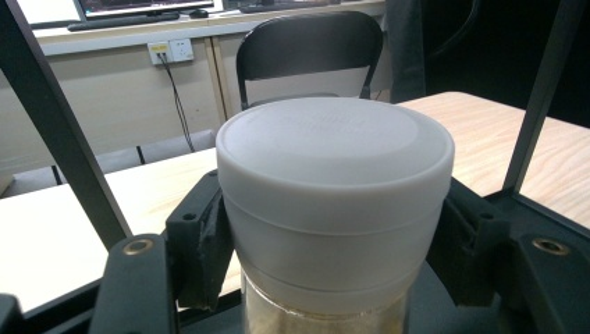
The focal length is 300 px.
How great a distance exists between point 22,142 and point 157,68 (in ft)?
1.94

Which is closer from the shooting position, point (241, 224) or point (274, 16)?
point (241, 224)

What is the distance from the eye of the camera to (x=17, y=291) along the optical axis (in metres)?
0.25

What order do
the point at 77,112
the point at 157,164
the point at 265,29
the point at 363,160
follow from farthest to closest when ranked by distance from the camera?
1. the point at 77,112
2. the point at 265,29
3. the point at 157,164
4. the point at 363,160

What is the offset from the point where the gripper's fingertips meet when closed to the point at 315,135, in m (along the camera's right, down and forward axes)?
(-0.005, -0.015, -0.040)

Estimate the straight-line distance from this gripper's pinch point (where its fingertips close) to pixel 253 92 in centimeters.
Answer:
136.9

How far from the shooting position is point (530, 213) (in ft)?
0.89

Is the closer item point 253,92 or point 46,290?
point 46,290

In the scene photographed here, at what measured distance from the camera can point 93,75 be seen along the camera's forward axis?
1.19 m

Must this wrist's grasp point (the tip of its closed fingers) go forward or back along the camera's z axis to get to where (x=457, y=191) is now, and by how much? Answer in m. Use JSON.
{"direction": "back", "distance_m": 0.032}

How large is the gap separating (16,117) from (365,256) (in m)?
1.53

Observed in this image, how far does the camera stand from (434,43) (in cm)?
133.1

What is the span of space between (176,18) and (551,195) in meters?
1.52

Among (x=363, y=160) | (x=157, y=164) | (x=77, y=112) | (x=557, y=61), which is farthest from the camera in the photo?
(x=77, y=112)

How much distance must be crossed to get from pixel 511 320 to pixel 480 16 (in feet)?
4.93

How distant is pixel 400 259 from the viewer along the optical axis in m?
0.07

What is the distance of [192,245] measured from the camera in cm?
6.9

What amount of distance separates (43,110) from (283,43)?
31.70 inches

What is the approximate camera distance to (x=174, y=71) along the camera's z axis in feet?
4.28

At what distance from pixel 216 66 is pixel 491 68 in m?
1.21

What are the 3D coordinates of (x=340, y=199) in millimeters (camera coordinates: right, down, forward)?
(8, 6, 54)

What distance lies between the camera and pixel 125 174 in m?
0.41

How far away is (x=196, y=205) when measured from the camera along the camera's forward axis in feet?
0.25

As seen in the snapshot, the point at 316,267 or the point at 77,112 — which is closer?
the point at 316,267

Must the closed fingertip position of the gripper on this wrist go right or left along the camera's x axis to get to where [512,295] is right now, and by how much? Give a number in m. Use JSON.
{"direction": "right", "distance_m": 0.036}

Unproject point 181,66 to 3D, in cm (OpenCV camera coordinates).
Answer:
(-49.1, -44.1, 130.6)

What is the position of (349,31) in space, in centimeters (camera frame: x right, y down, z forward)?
(15.4, -38.5, 85.1)
